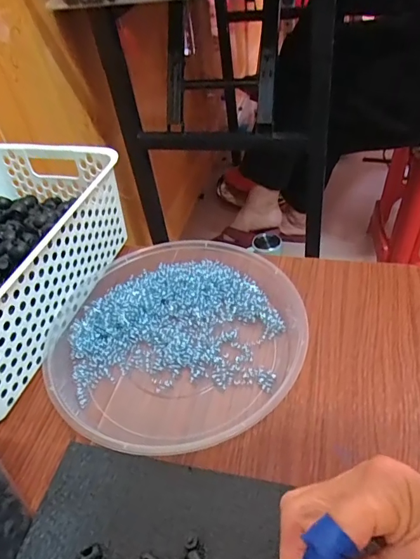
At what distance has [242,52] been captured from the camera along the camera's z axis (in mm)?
2073

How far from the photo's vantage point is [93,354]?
0.418 meters

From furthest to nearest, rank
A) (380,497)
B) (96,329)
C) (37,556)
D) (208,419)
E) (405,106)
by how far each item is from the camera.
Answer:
1. (405,106)
2. (96,329)
3. (208,419)
4. (37,556)
5. (380,497)

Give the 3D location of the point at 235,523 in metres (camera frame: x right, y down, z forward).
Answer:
(0.017, 0.169, 0.300)

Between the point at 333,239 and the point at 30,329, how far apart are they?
41.52 inches

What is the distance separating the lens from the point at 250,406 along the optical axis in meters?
0.369

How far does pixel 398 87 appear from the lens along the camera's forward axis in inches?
29.51

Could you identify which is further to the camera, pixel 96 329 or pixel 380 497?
pixel 96 329

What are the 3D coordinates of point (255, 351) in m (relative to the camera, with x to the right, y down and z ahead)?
(0.043, 0.067, 0.405)

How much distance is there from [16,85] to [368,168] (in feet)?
4.259

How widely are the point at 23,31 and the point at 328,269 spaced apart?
22.27 inches

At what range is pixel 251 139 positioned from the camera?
2.549 ft

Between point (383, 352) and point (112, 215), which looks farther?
point (112, 215)

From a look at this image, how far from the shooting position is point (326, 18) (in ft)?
1.964

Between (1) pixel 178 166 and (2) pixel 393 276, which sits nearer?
(2) pixel 393 276

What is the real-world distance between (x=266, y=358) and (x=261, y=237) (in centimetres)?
59.3

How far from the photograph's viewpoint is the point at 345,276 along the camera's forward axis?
46.2 centimetres

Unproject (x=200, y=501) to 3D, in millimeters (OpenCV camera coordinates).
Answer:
(-7, 159, 312)

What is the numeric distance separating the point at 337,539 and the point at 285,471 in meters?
0.122

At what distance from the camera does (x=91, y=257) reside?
469 mm

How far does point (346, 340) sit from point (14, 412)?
1.022 feet

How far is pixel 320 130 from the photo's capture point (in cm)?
72.6

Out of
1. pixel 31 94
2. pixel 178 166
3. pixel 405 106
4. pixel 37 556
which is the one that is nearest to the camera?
pixel 37 556
